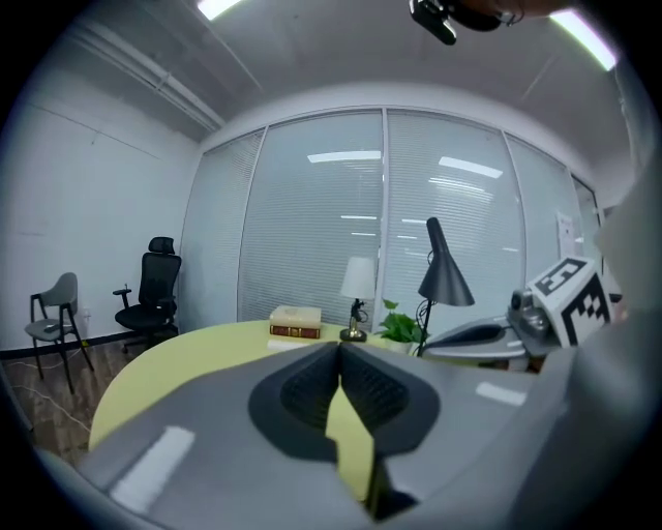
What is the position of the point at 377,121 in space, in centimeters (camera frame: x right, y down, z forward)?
(34.5, -115.0, 98.4)

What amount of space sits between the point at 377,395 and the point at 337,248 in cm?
95.9

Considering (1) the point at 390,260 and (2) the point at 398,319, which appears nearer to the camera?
(2) the point at 398,319

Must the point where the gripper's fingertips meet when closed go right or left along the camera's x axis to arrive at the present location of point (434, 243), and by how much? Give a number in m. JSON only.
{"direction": "right", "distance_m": 0.286}

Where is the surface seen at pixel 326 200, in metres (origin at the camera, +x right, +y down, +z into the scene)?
(-0.056, -0.440, 1.044)

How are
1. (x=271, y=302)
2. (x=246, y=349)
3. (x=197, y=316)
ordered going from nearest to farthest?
(x=246, y=349) < (x=271, y=302) < (x=197, y=316)

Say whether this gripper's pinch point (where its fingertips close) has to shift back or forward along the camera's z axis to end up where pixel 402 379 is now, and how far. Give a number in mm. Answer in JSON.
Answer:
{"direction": "back", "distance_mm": 56}

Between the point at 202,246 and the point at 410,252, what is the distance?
190.2cm

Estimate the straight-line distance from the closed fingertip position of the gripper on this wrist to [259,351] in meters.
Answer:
0.541

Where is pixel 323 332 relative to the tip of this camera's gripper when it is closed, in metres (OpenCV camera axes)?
(-0.064, 0.292, 0.626)

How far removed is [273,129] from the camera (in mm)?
1216

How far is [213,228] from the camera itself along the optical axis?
130.9 cm

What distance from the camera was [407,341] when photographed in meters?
0.469

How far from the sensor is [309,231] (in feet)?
3.474

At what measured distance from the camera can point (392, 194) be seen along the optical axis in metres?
0.943

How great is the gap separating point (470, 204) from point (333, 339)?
1.188 m

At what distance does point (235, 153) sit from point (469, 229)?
2234mm

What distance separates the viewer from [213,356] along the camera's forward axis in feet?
1.277

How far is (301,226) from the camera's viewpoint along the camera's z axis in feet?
3.528

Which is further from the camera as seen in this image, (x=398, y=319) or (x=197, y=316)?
(x=197, y=316)

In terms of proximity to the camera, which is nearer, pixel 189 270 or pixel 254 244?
pixel 254 244

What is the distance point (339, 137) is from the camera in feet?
3.441

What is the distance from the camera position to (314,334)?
0.653 metres

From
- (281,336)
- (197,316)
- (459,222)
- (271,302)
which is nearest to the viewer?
(281,336)

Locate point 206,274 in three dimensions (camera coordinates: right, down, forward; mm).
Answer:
(-1281, 116, 1306)

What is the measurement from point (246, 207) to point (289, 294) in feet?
2.758

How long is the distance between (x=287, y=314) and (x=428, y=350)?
64.6 cm
